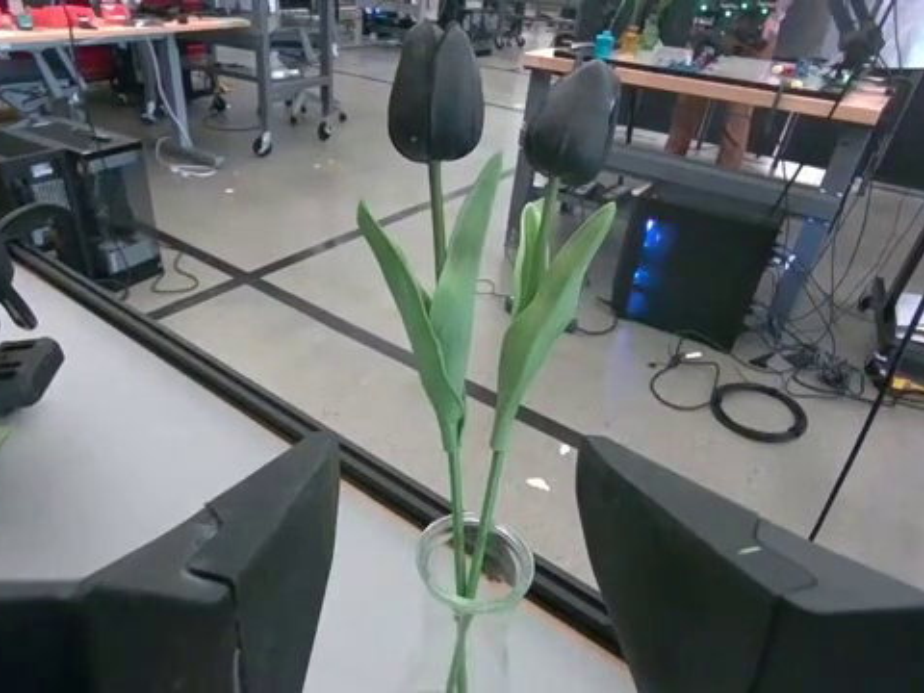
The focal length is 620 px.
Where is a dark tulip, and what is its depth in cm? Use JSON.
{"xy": [437, 89], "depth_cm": 20.7}
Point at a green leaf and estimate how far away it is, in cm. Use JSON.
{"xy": [541, 320], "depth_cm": 23.9}
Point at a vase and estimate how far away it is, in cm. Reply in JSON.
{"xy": [461, 653], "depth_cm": 25.6}
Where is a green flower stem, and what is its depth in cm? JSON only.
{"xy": [434, 164], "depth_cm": 22.2}
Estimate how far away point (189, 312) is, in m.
2.226
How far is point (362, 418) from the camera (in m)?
1.789
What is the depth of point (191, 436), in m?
0.491
